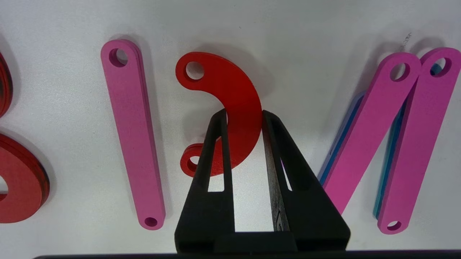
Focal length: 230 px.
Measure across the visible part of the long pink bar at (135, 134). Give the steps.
True span ≈ 2.0 cm
Edges: (119, 138), (152, 131)
Span in the image = √((152 − 119)² + (138 − 131)²) = 34 px
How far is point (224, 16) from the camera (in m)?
0.112
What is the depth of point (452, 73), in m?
0.114
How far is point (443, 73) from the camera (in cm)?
11.5
